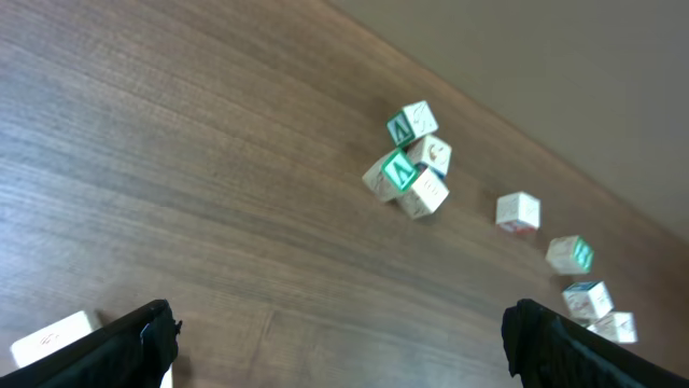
Ranking pixel (298,18) and pixel (198,94) by depth, the farther comes out as pixel (298,18).
Pixel (26,341) appears at a camera distance of 161 mm.
In camera coordinates, pixel (325,304) has a depth of 259 mm.
The segment joining pixel (325,304) and pixel (359,326) has a length of 32 mm.
A string stretched from pixel (198,94) to pixel (166,41) would measure 46 mm.
Pixel (166,41) sits 255 mm from the camera.
From the viewpoint of this photo, pixel (359,326) is 266 mm away.
From pixel (26,341) to pixel (389,238) it is 232 mm.
